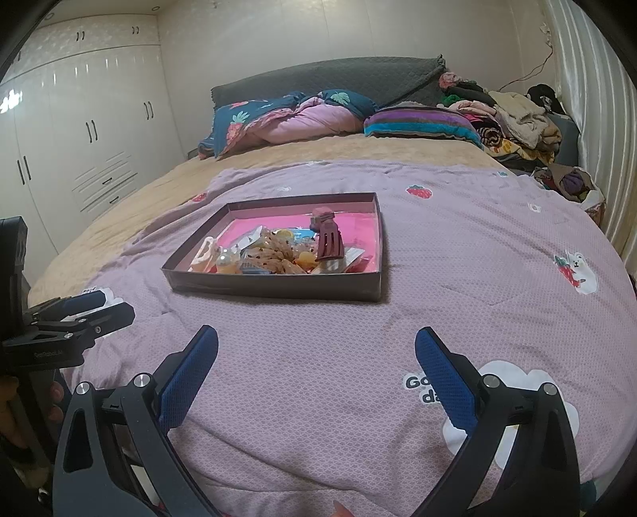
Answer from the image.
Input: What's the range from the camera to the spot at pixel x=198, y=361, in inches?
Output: 3.4 in
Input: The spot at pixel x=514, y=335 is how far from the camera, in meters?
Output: 0.179 m
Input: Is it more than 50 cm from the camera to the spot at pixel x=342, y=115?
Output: yes
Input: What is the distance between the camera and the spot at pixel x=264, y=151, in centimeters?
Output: 118.4 cm
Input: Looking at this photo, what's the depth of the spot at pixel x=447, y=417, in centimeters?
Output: 14.2 cm
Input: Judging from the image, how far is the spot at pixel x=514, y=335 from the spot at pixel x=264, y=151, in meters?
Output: 1.291 m
